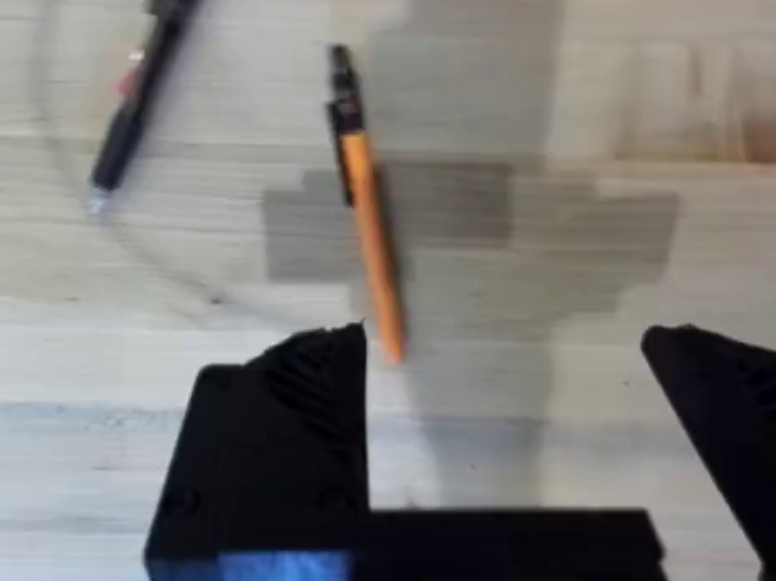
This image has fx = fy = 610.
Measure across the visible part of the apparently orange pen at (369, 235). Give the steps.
Real size ~ 14.6 cm
Opposite edges: (332, 46), (395, 364)
Size in pixels = sqrt((395 - 332)**2 + (364 - 46)**2) = 324 px
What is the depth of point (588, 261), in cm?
28.2
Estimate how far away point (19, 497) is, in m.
0.344
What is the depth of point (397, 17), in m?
0.238
